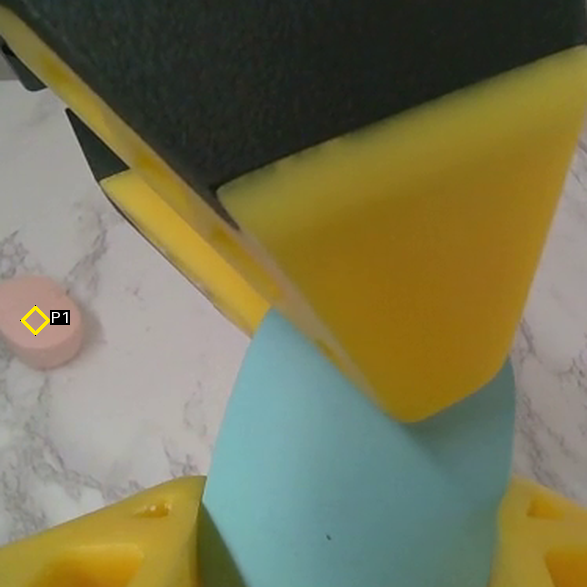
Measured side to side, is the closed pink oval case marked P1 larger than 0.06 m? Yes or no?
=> no
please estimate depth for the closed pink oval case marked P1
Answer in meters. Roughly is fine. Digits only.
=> 0.34
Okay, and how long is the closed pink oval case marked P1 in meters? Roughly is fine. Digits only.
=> 0.06
